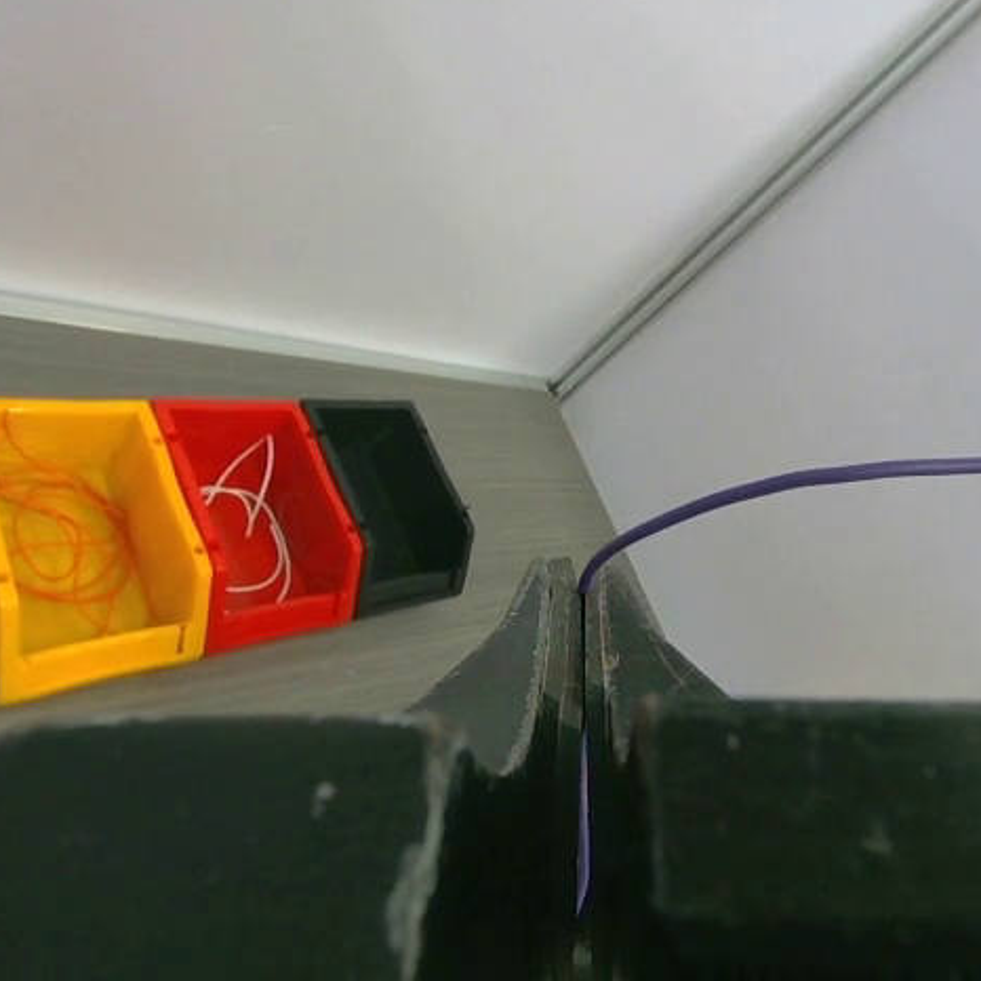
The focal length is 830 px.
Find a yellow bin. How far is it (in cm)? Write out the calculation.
Position in the image: (87, 569)
Opposite edges: (37, 400), (104, 676)
Apparent size = sqrt((104 - 37)^2 + (676 - 400)^2) = 284 px
Real size ≈ 18.1 cm
Depth = focal length * real size / apparent size = 830 * 18.1 / 284 = 52.9 cm
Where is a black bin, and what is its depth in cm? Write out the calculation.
Position in the image: (401, 497)
Opposite edges: (371, 403), (422, 600)
Apparent size = sqrt((422 - 371)^2 + (600 - 403)^2) = 203 px
Real size ≈ 18.2 cm
Depth = focal length * real size / apparent size = 830 * 18.2 / 203 = 74.4 cm
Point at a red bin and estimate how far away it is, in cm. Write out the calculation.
Position in the image: (266, 506)
Opposite edges: (242, 403), (291, 632)
Apparent size = sqrt((291 - 242)^2 + (632 - 403)^2) = 234 px
Real size ≈ 17.9 cm
Depth = focal length * real size / apparent size = 830 * 17.9 / 234 = 63.5 cm
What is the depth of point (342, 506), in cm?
64.5
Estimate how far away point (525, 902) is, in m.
0.061
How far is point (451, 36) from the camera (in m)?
0.628
